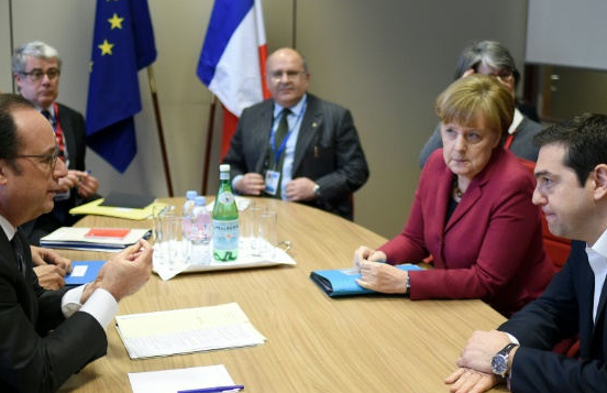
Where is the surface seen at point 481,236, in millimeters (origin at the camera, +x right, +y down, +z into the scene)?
(581, 130, 2680)

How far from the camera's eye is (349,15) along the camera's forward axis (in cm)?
579

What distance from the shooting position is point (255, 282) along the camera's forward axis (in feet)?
8.78

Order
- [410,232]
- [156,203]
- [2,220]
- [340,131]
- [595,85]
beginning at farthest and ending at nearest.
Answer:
[595,85] > [340,131] > [156,203] > [410,232] > [2,220]

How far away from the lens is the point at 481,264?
102 inches

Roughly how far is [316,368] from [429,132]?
168 inches

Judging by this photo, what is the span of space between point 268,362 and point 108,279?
1.51ft

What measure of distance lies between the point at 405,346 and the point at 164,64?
12.5ft

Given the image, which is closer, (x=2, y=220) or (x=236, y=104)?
(x=2, y=220)

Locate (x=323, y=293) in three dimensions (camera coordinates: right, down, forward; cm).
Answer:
(6, 30, 256)

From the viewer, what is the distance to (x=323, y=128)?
4576mm

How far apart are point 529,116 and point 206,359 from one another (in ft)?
11.2

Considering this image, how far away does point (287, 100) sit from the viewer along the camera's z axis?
463cm

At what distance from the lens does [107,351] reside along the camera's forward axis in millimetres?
2072

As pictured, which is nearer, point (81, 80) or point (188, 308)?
point (188, 308)

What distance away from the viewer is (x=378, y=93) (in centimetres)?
593

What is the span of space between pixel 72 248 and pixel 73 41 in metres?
2.62

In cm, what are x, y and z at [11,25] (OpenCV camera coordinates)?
(-187, -109, 519)

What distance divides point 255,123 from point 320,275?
7.12 feet

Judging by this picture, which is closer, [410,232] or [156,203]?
[410,232]

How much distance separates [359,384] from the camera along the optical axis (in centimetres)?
189

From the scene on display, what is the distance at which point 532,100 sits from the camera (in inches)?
242

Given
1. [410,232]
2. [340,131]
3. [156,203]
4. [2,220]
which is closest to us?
[2,220]
